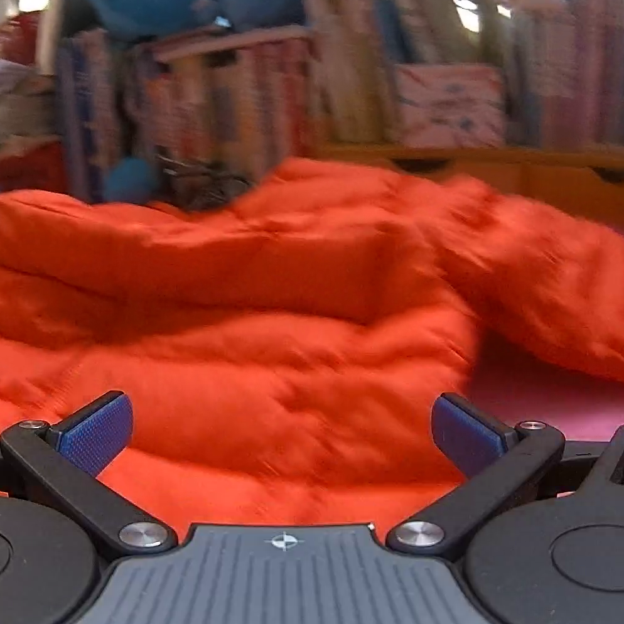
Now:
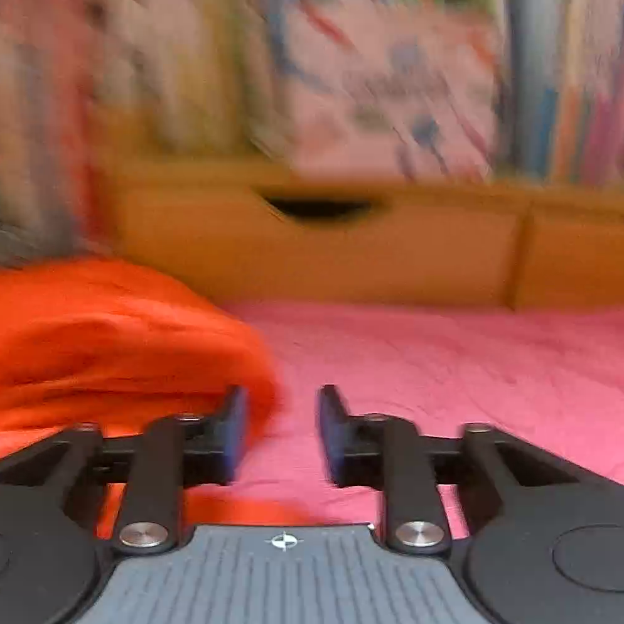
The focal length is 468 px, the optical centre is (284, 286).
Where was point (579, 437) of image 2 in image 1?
hidden
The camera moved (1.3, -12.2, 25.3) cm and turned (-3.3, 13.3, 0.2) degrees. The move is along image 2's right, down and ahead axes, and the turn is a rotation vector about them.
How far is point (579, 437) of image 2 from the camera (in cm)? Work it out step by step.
In image 1: hidden, so can't triangulate
Depth by eye ~ 18.2 cm
